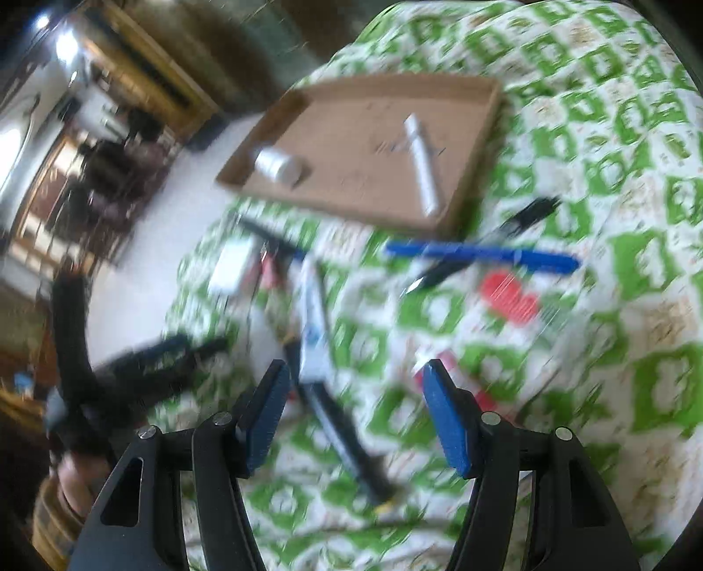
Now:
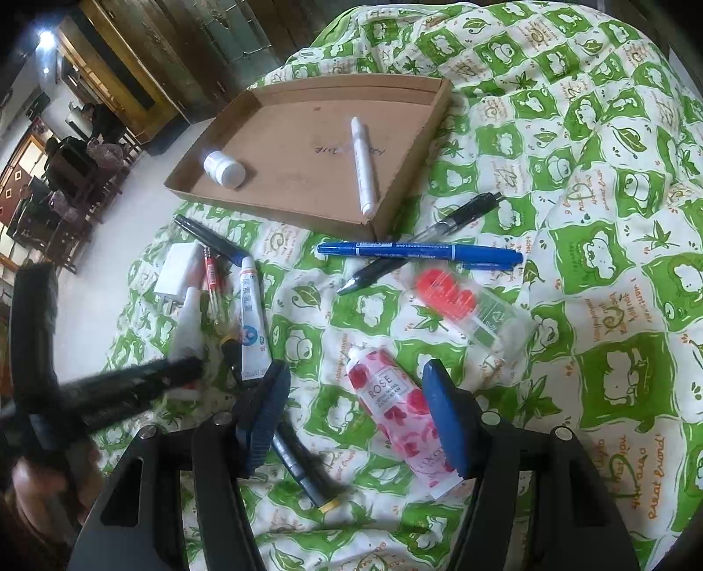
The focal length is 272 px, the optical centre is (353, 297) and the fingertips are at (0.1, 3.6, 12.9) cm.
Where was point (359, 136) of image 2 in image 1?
[417, 135]
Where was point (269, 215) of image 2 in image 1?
[329, 213]
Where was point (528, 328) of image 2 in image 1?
[586, 334]
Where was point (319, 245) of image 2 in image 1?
[385, 245]
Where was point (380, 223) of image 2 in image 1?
[446, 224]
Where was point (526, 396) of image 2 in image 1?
[582, 401]
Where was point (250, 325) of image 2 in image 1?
[312, 324]
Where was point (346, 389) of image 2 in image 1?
[411, 390]
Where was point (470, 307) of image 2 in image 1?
[533, 312]
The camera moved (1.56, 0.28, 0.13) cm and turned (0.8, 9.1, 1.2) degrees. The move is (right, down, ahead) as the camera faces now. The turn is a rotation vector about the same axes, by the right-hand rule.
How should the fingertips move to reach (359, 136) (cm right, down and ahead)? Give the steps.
Same point in image 1: (417, 135)
Lens distortion: too large to triangulate
Estimated depth ≈ 21.9 cm
Right of the camera ≈ 0.5 cm
Down from the camera ≈ -14.8 cm
From the fingertips = (right, down, depth) - fingertips = (0.5, -14.8, 21.9) - (0.1, 3.6, 12.9) = (0.4, -18.4, 9.0) cm
Would the fingertips close on that exact spot? no
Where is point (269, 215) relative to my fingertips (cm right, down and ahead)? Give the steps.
Same point in image 1: (329, 213)
Lens distortion: too large to triangulate
Estimated depth ≈ 21.0 cm
Right of the camera ≈ -6.9 cm
Down from the camera ≈ -6.7 cm
From the fingertips = (right, down, depth) - fingertips = (-6.9, -6.7, 21.0) - (0.1, 3.6, 12.9) = (-7.0, -10.3, 8.1) cm
Would the fingertips close on that exact spot? no
